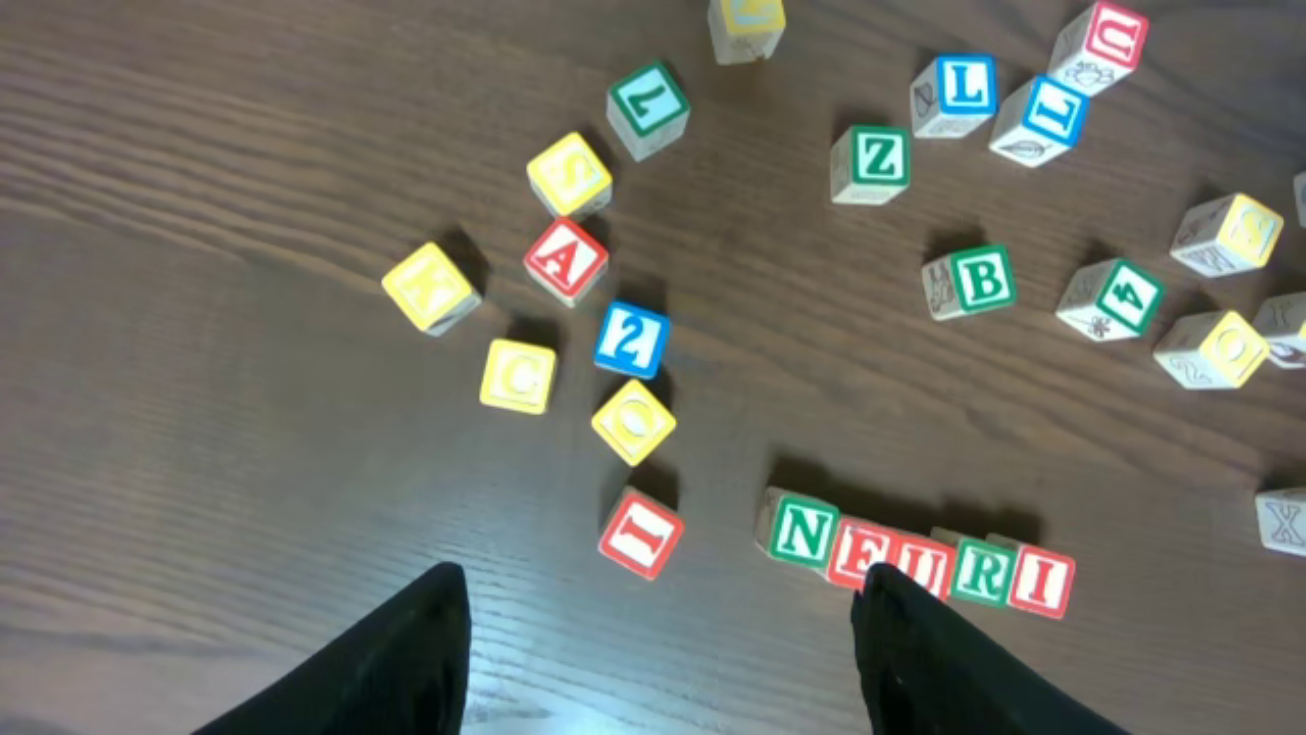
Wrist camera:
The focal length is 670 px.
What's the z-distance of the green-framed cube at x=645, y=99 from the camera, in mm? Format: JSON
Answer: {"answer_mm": 315}
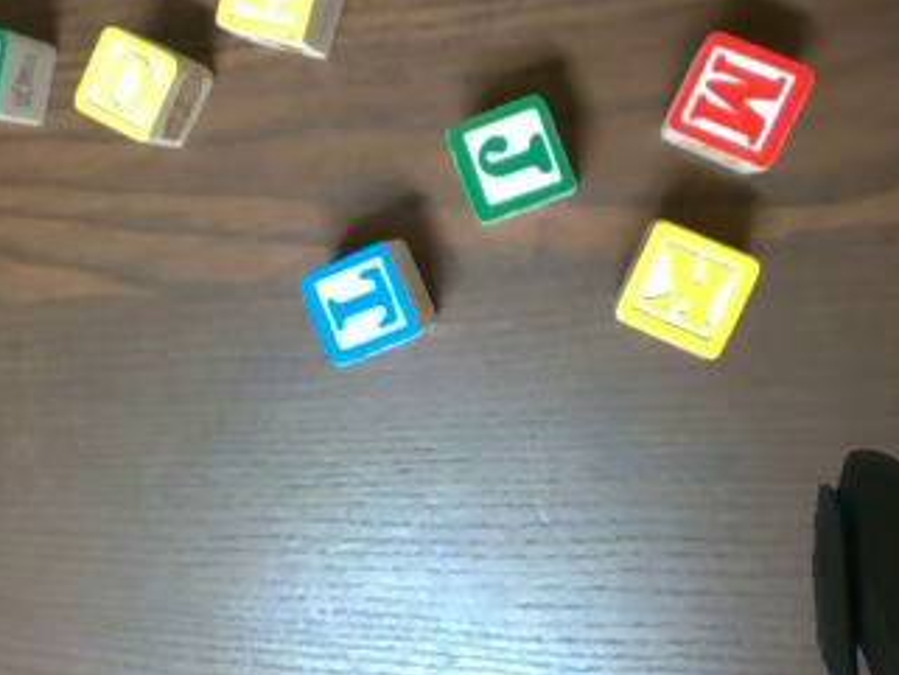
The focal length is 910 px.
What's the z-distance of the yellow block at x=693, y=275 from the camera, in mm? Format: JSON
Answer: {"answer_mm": 251}
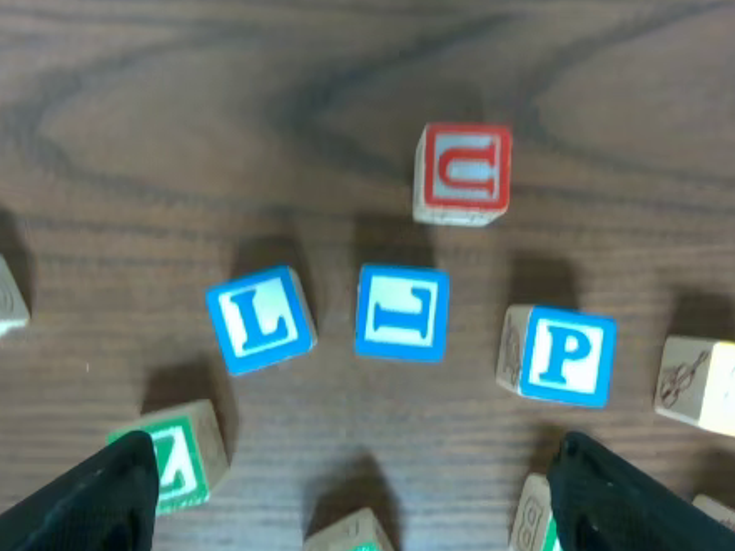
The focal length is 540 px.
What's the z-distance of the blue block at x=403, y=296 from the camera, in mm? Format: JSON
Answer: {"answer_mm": 184}
